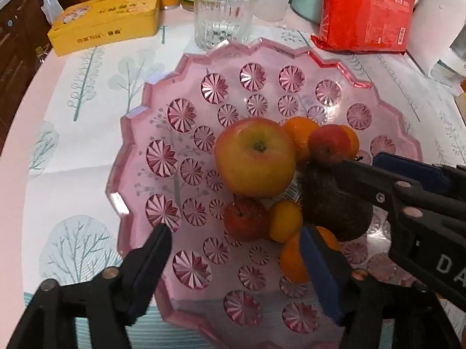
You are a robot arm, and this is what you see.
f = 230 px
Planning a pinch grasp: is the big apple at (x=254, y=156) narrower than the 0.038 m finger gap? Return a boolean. false
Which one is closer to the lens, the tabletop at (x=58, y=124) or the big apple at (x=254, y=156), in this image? The big apple.
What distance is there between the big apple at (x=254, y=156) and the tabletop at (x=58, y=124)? It's about 0.236 m.
